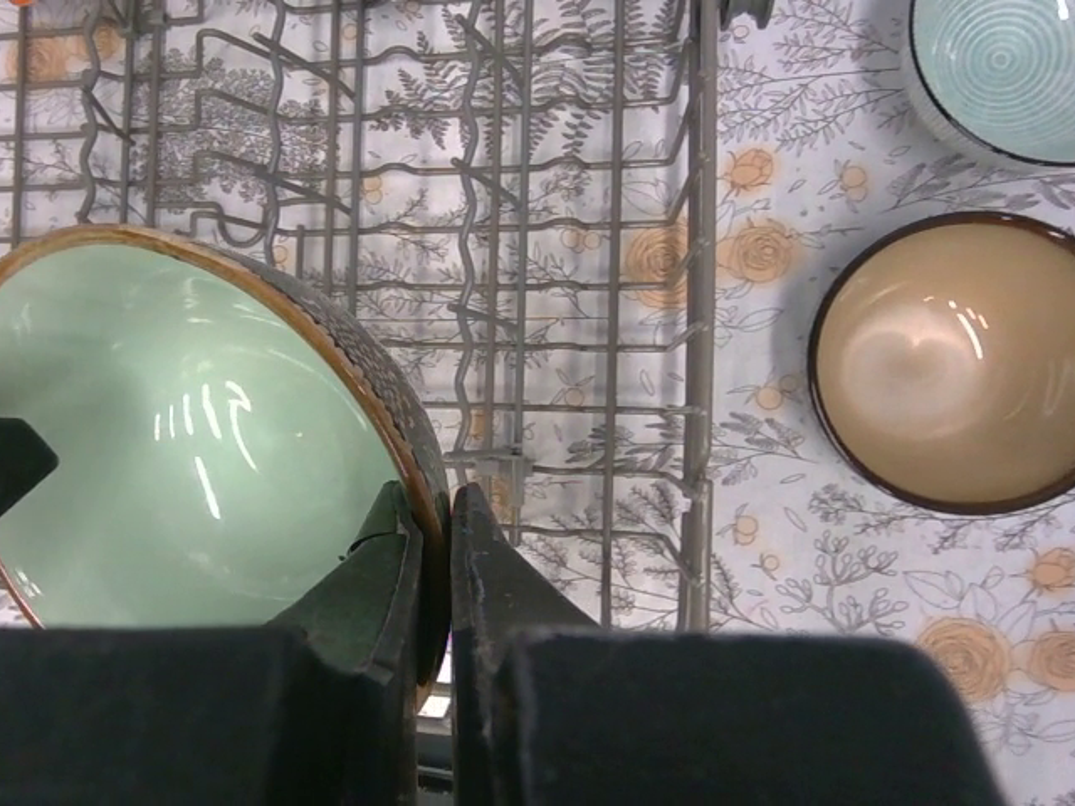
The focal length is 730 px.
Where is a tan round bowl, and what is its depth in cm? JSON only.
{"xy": [976, 334], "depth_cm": 30.1}
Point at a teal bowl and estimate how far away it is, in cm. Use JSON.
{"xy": [219, 403], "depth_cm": 17.5}
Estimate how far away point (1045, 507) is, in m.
0.314
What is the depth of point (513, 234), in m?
0.357
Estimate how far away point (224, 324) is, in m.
0.162
